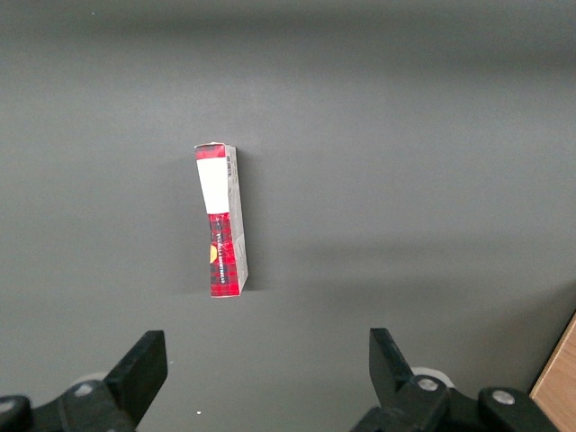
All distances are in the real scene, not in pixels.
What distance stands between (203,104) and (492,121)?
0.421 meters

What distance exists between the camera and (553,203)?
532mm

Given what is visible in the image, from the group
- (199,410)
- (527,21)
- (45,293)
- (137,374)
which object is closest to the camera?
(137,374)

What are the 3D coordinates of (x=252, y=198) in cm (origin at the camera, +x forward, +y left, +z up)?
(52.8, 5.7, 3.4)

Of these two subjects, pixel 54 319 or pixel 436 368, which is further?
pixel 436 368

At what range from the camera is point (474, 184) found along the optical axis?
0.524m

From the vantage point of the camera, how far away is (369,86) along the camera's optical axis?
0.497 metres

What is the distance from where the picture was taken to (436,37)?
1.584ft

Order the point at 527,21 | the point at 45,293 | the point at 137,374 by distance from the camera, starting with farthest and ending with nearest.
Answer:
1. the point at 45,293
2. the point at 527,21
3. the point at 137,374

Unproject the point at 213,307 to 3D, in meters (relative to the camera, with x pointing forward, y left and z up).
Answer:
(0.567, 0.125, -0.141)

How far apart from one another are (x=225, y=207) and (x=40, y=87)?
32.7 centimetres

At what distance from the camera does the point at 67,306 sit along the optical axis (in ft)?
1.845

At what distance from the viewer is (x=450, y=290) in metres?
0.559

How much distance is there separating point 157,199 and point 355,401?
47.9 cm

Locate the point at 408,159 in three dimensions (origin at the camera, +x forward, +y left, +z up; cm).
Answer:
(51.7, -17.4, 9.0)

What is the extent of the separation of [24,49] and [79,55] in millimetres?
74

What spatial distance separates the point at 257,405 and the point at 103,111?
53.6 centimetres

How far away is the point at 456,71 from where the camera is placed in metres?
0.492

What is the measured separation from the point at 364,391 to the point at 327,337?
140mm

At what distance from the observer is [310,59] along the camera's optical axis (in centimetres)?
48.9

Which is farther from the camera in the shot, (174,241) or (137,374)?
(174,241)

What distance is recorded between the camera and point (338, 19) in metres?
0.479
